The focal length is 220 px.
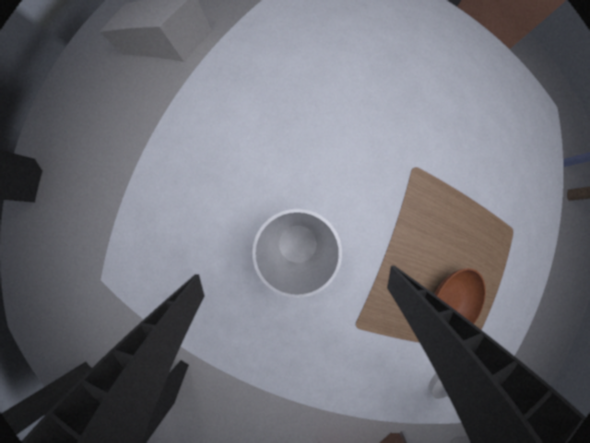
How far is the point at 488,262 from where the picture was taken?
303mm

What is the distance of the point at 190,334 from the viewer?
31.5cm

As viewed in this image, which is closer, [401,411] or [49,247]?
[401,411]

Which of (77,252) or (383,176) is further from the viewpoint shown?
(77,252)

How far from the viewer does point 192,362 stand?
99.0 cm

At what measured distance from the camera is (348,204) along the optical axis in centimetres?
31.3

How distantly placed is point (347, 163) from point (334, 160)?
20mm

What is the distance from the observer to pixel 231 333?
31.3cm

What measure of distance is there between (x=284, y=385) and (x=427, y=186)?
418 millimetres

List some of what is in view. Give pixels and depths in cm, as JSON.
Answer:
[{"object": "bowl", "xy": [464, 293], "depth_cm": 29.9}, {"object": "cup", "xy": [297, 253], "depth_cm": 30.9}]

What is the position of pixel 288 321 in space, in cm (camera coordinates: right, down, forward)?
(-1.1, 15.4, 31.2)

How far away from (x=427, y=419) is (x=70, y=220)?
2197 millimetres

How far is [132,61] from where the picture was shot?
103.2cm

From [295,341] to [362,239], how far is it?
0.192 m

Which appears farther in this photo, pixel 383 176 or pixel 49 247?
pixel 49 247

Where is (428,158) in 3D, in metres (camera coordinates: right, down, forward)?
(0.225, -0.107, 0.311)

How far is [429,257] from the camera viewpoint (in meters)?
0.307

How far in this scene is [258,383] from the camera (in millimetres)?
311
